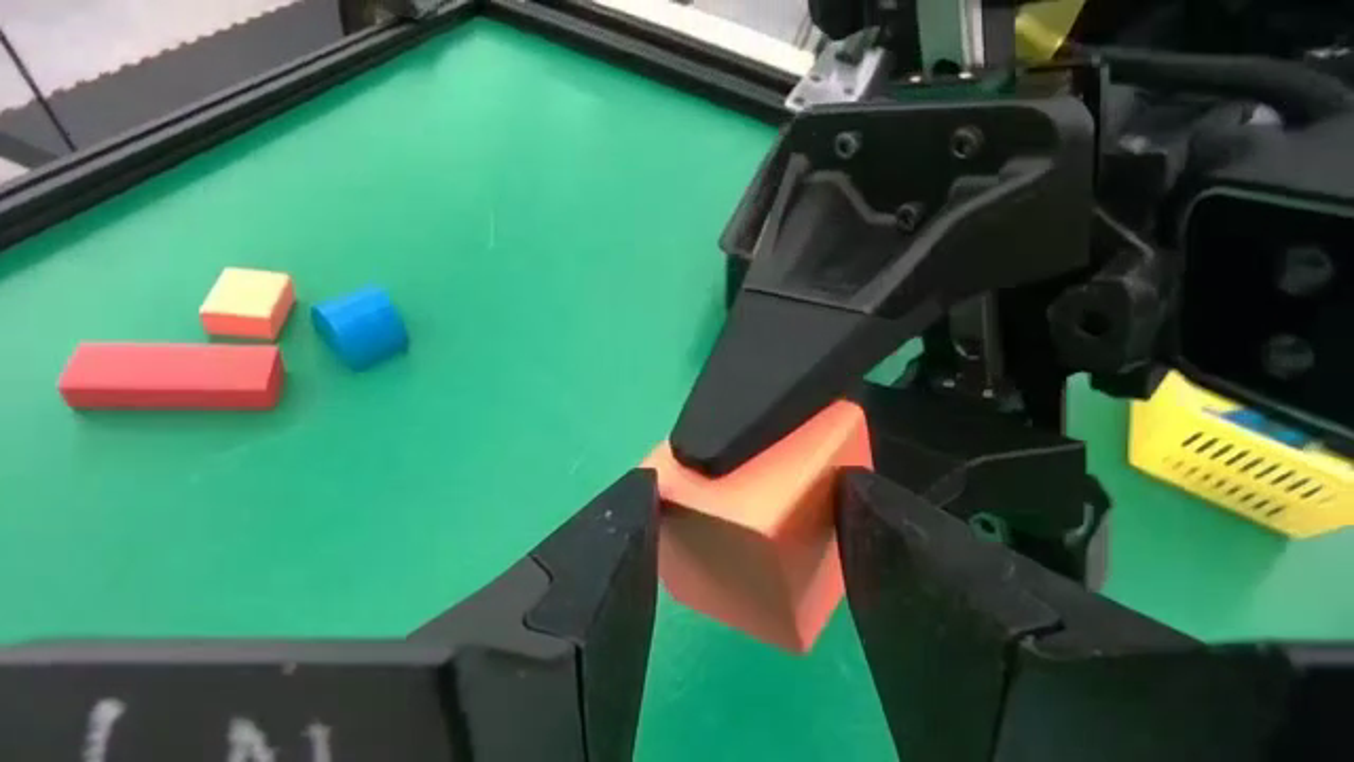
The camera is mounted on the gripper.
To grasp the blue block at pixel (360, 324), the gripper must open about 3.2 centimeters.
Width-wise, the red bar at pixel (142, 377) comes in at 2.7 centimeters.
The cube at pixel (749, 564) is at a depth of 10.3 centimeters.
